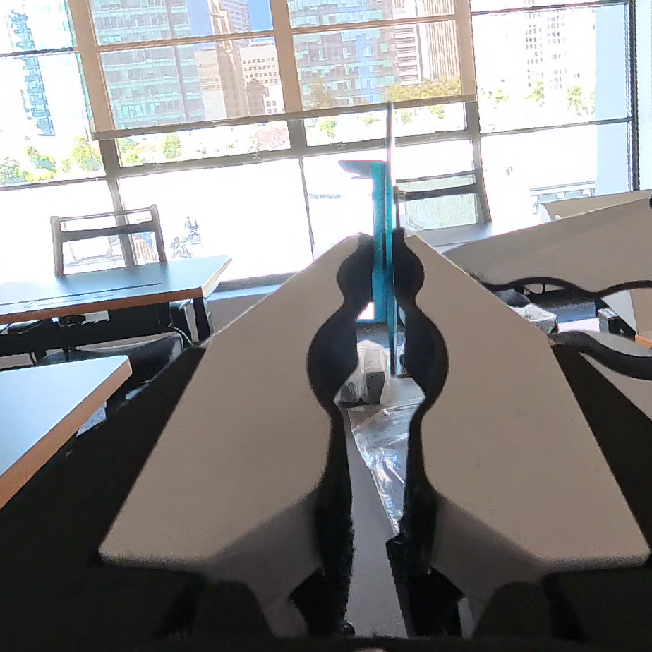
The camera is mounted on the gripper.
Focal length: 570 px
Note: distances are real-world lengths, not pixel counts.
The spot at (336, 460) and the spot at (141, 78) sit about 4147 millimeters from each other.
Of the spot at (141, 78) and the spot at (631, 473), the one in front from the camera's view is the spot at (631, 473).
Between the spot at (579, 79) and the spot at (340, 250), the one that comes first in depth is the spot at (340, 250).
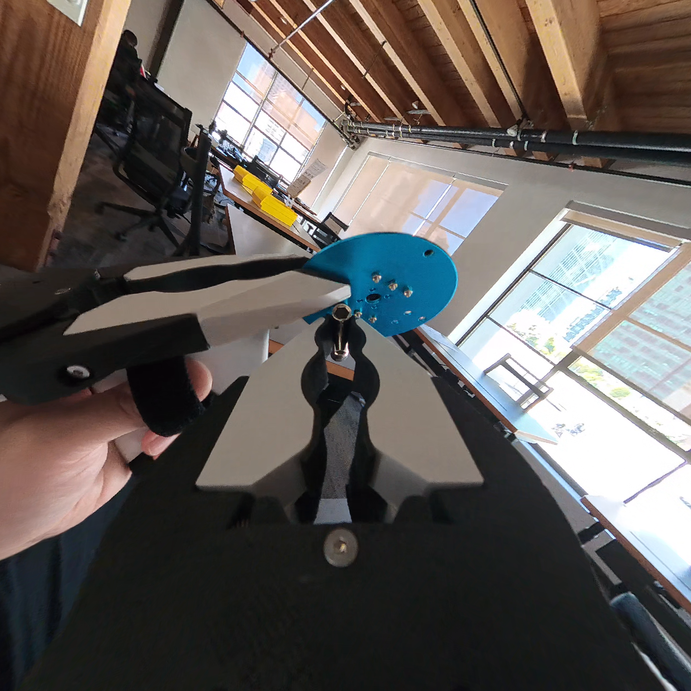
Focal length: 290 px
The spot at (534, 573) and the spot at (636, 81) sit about 4332 millimeters from each other.
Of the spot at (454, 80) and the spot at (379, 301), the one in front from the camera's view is the spot at (379, 301).
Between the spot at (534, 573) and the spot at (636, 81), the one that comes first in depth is the spot at (534, 573).
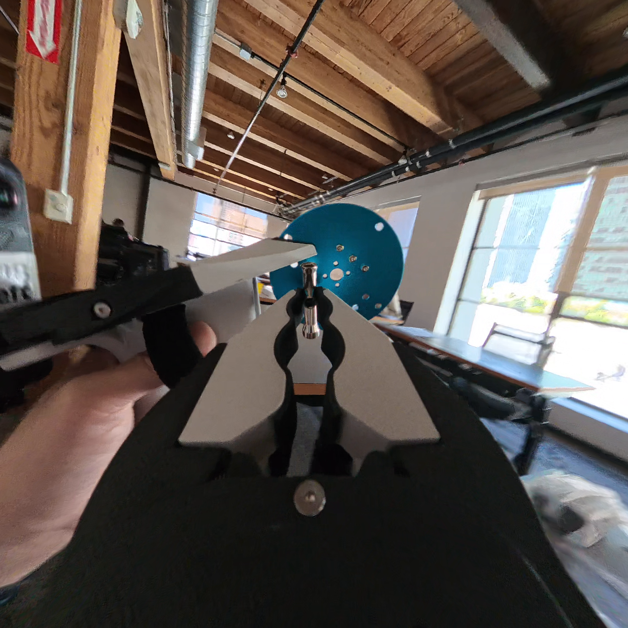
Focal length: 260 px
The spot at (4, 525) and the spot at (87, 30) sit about 1960 millimeters from each other.
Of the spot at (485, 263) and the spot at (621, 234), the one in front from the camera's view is the spot at (621, 234).
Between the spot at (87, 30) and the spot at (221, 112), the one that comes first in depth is the spot at (87, 30).
